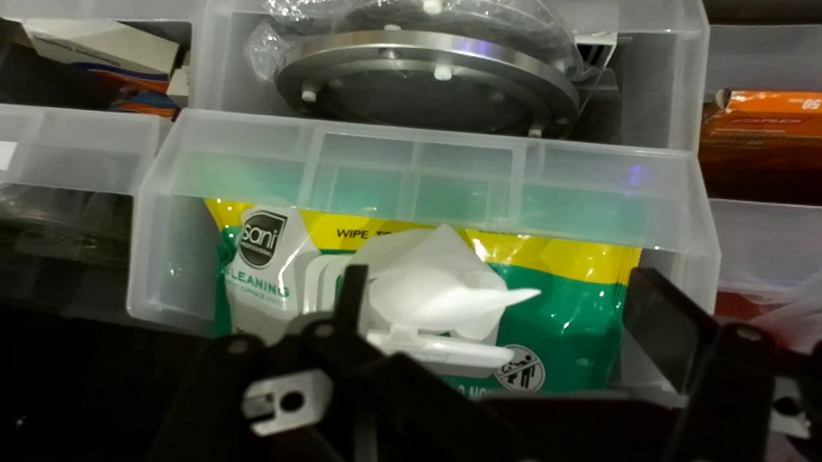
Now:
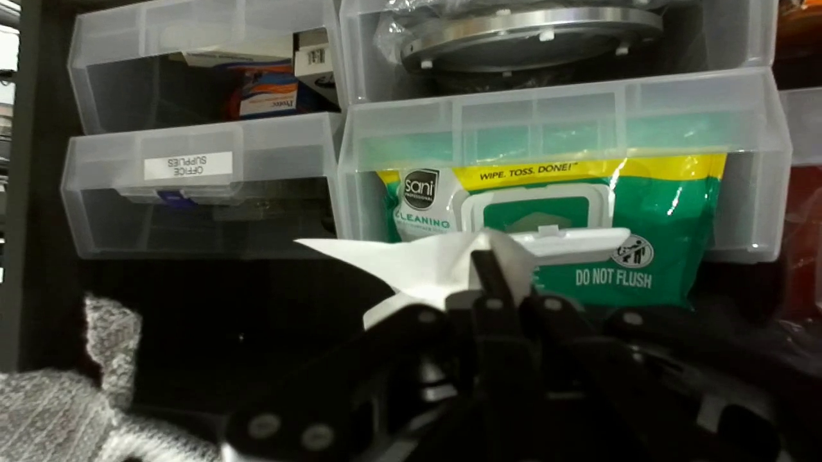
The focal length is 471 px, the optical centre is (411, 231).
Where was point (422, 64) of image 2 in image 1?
[303, 94]
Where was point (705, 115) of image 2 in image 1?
[618, 198]
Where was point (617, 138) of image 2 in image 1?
[509, 207]
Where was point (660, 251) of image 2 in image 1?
[553, 375]
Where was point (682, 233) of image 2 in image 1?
[581, 354]
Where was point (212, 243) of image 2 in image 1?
[16, 283]
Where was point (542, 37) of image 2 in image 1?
[437, 73]
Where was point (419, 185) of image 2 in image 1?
[259, 233]
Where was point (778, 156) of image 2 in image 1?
[702, 265]
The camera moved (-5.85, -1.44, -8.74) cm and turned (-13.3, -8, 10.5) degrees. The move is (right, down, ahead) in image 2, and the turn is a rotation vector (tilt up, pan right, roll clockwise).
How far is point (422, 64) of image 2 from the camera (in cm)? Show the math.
Same point in image 1: (303, 94)
Lens distortion: small
With the camera's turn undone = (303, 94) rotated by (13.3, 8, -10.5) degrees = (328, -11)
Disparity in x = 328 - 422 = -94 px
Pixels from centre = 328 - 411 = -83 px
Depth = (focal length × move right - pixels from centre × move ahead) / disparity = (471 × (-5.85) - (-83) × (-8.74)) / (-94) = (-2755.35 - 725.42) / (-94) = -3480.77 / (-94) = 37.0 cm
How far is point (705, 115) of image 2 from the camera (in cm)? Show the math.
Same point in image 1: (618, 198)
Lens distortion: small
With the camera's turn undone = (618, 198) rotated by (13.3, 8, -10.5) degrees = (695, 28)
Disparity in y = 28 - 115 = -87 px
Pixels from centre = 28 - 231 = -203 px
Depth = (focal length × move down - pixels from centre × move ahead) / disparity = (471 × (-1.44) - (-203) × (-8.74)) / (-87) = (-678.24 - 1774.22) / (-87) = -2452.46 / (-87) = 28.2 cm
